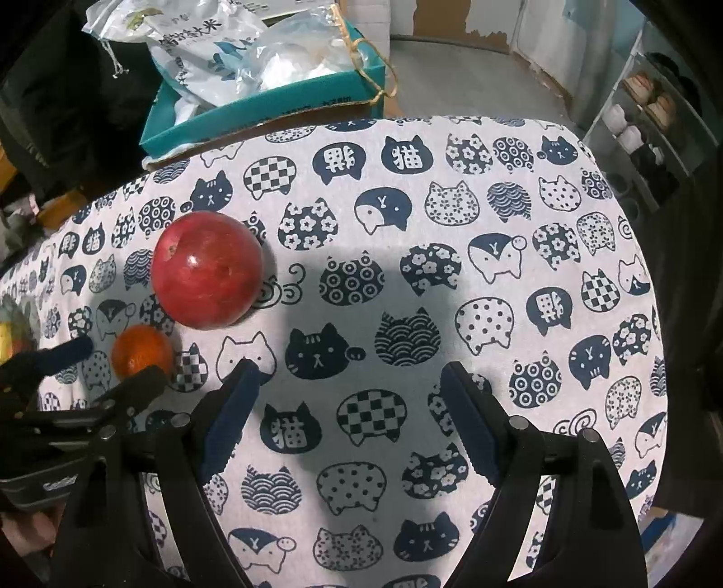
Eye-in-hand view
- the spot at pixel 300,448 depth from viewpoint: 14.8 cm
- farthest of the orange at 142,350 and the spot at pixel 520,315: the spot at pixel 520,315
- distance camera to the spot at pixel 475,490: 12.7 cm
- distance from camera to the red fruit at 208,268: 12.5 cm
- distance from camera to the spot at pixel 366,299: 17.5 cm
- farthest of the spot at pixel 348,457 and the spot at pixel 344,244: the spot at pixel 344,244
